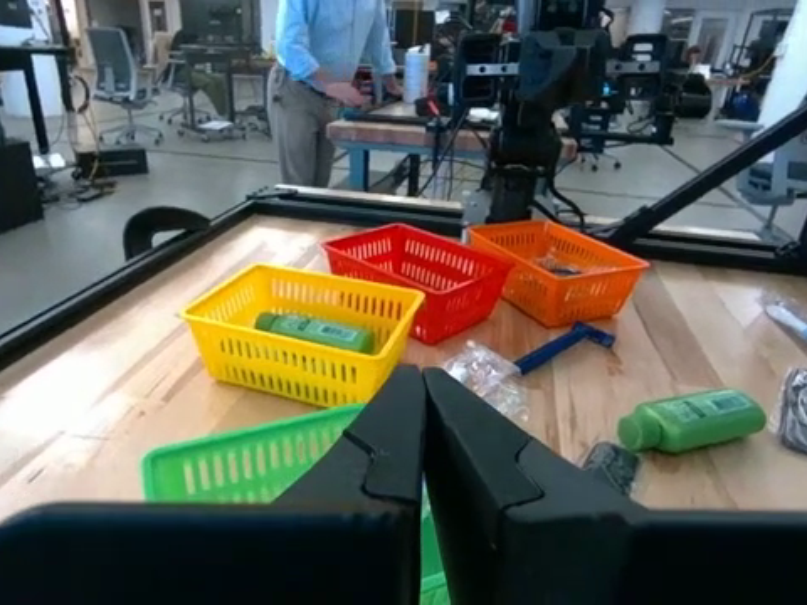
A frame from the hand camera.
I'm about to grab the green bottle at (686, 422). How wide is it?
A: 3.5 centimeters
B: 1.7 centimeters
A
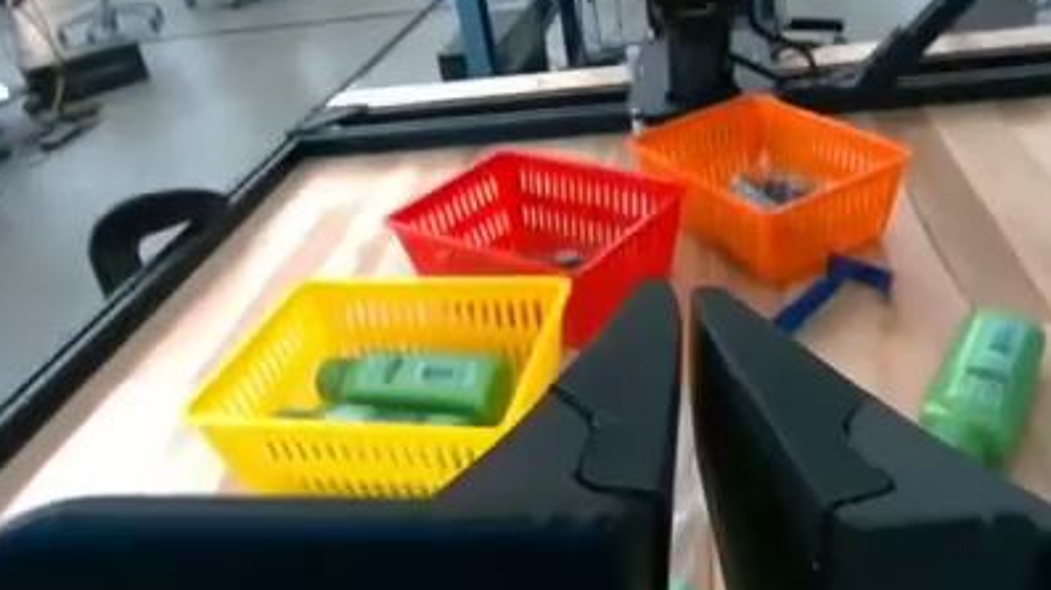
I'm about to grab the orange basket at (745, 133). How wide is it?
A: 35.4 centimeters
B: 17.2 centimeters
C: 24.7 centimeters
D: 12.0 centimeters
B
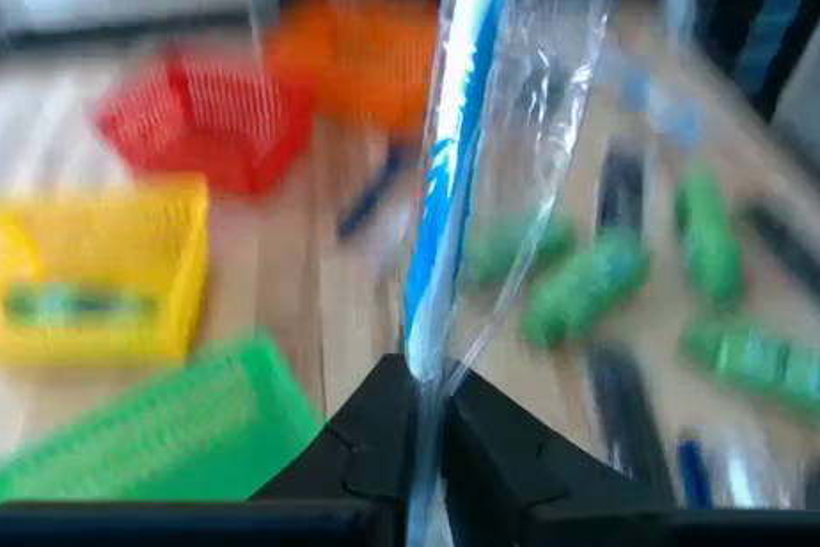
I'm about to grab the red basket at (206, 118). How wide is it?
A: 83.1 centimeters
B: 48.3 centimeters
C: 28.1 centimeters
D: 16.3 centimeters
D
